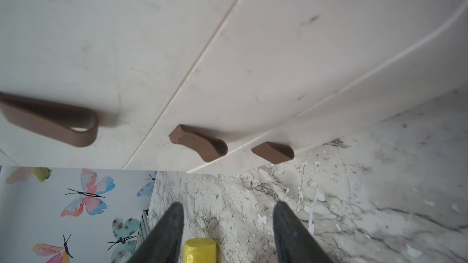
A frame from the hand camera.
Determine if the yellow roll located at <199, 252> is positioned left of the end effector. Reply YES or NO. YES
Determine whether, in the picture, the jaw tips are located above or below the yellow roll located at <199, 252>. above
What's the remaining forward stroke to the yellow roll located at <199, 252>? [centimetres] 7.8
